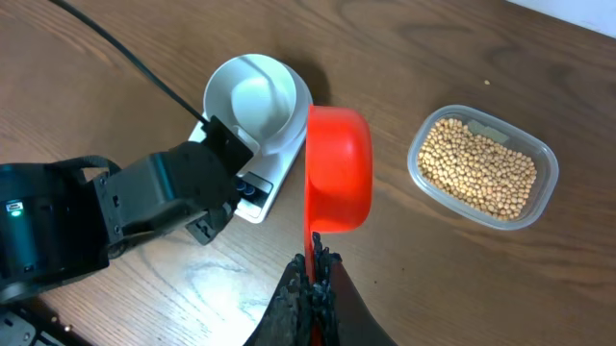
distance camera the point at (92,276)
Approximately 46.6 centimeters.
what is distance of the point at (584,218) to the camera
Approximately 41.5 centimeters.
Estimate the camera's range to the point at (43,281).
Approximately 19.2 centimeters.
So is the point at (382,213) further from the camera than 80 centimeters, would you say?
No.
